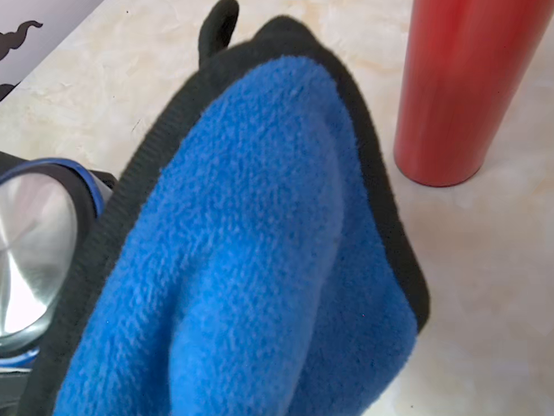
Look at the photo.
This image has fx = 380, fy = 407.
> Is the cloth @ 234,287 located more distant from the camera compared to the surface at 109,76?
No
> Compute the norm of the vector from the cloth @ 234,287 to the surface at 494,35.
19.9 centimetres
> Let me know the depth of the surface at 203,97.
8.1 centimetres
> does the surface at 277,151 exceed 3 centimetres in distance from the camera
Yes
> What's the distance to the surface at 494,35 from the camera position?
21.3 centimetres
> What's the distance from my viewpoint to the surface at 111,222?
7.7 centimetres
